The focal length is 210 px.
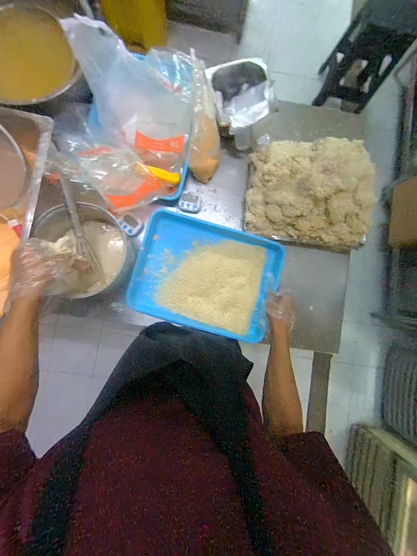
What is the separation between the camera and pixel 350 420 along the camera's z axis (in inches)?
55.58

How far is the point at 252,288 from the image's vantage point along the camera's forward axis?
2.030 ft

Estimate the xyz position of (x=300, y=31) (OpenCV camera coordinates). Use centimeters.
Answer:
(66.6, -178.4, 149.3)

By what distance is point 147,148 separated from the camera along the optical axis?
0.601 meters

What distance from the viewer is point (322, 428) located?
1414 millimetres

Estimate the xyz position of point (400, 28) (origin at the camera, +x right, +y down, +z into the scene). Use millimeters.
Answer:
(1128, -1468, 1212)

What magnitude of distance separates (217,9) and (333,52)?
33.82 inches

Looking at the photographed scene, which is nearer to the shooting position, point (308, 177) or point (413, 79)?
point (308, 177)

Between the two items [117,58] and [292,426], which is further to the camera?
[292,426]

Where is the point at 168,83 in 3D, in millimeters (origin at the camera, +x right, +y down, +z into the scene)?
(-113, -545, 580)

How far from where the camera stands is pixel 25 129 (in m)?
0.499

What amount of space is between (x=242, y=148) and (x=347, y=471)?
1944mm

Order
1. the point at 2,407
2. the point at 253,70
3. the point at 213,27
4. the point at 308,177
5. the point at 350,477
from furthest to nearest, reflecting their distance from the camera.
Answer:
the point at 213,27
the point at 350,477
the point at 253,70
the point at 308,177
the point at 2,407

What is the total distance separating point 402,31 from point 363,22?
0.243 m

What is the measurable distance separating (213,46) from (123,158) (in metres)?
1.742

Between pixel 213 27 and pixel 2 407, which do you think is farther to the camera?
pixel 213 27

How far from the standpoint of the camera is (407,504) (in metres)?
1.069

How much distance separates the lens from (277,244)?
0.619 meters

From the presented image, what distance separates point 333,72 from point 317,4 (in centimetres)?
40.3

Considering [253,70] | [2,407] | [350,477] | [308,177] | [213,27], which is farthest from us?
[213,27]

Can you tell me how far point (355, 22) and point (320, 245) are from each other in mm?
1772

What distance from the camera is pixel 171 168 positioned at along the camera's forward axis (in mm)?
625

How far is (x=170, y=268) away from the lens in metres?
0.635
